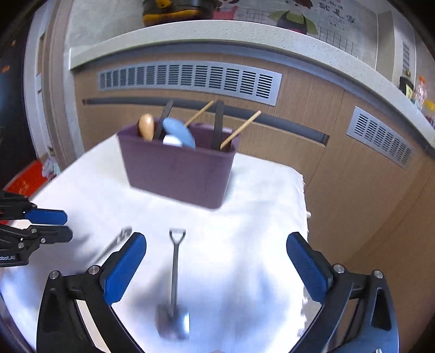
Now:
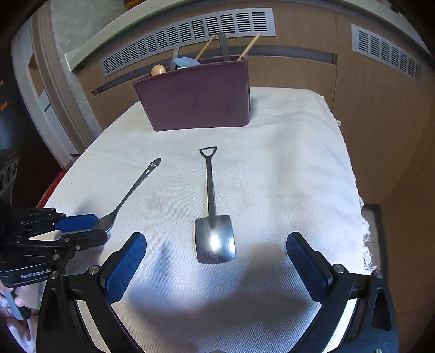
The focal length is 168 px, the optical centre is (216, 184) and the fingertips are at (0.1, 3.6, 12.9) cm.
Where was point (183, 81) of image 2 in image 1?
[165, 155]
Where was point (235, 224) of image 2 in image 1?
[192, 314]
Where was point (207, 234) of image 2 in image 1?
[168, 318]
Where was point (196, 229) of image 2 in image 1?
[158, 312]
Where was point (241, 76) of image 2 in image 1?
[223, 169]
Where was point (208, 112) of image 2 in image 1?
[184, 189]
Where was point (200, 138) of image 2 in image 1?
[172, 213]
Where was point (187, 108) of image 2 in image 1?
[164, 177]
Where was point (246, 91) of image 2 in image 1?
[225, 180]
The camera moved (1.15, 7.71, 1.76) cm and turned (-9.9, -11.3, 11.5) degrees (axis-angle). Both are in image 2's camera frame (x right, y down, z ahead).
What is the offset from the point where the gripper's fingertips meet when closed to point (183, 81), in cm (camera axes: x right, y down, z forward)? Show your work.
Match in image 1: (165, 155)
Lens distortion: too large to triangulate
Estimated depth ≈ 19.9 cm
Right of the camera ≈ -4.7 cm
Down from the camera ≈ -14.4 cm
From the fingertips = (right, down, depth) - fingertips = (-4.7, -14.4, 19.9) - (0.1, 3.6, 12.9) = (-4.8, -18.0, 7.0) cm
Between the fingers? no
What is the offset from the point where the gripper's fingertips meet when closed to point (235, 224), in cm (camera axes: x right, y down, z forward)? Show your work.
Match in image 1: (192, 314)
Lens distortion: too large to triangulate
Estimated depth ≈ 14.2 cm
Right of the camera = (x - centre x) × depth / focal length = (235 - 216) × 14.2 / 168 = 1.6 cm
Down from the camera = (y - centre y) × depth / focal length = (224 - 184) × 14.2 / 168 = 3.4 cm
From the fingertips = (right, down, depth) - fingertips = (1.6, 3.4, 14.2) - (0.1, 3.6, 12.9) = (1.5, -0.2, 1.3) cm
Between the fingers? maybe
